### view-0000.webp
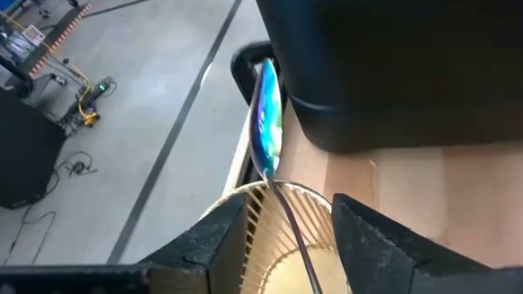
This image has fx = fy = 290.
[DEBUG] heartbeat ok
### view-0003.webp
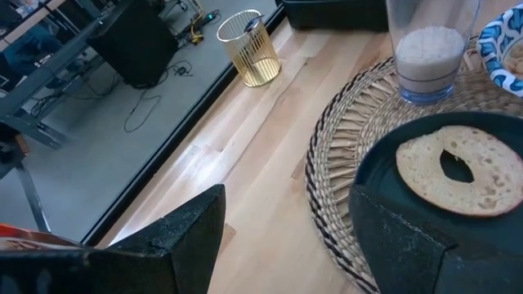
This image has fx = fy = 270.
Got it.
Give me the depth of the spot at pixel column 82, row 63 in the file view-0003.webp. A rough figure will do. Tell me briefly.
111 in, roughly.

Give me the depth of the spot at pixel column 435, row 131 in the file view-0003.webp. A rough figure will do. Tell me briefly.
Somewhere near 11 in.

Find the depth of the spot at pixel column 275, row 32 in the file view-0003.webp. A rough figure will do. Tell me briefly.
Estimated at 22 in.

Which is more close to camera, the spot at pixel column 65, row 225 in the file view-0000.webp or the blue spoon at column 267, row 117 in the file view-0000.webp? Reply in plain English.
Going with the blue spoon at column 267, row 117 in the file view-0000.webp.

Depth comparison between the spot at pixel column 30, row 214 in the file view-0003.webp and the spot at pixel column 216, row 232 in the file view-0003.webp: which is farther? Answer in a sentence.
The spot at pixel column 30, row 214 in the file view-0003.webp sits farther back.

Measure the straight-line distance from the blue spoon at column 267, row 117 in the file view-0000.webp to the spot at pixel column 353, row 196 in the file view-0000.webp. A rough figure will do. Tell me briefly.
About 5 in, straight-line.

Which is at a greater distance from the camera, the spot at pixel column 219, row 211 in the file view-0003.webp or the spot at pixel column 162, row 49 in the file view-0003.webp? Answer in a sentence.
The spot at pixel column 162, row 49 in the file view-0003.webp lies farther out.

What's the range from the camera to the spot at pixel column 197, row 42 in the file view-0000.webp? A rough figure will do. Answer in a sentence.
It's about 86 in away.

